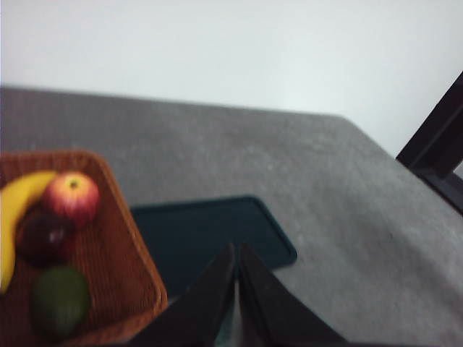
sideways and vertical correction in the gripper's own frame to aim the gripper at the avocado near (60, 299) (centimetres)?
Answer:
left by 17.6cm; down by 16.1cm
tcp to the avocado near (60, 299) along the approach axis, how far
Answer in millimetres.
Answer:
157mm
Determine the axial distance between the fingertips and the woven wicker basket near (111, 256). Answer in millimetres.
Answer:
254mm
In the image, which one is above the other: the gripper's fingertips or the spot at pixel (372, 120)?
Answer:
the spot at pixel (372, 120)
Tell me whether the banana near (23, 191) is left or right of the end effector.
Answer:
left
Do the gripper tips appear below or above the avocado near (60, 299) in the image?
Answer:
above
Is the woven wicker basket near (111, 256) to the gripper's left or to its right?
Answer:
left
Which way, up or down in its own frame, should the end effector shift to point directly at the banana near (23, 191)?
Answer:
down
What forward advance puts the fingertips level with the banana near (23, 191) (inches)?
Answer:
10.8in
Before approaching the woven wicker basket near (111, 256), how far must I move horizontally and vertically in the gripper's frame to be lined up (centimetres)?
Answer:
left by 16.1cm; down by 17.6cm
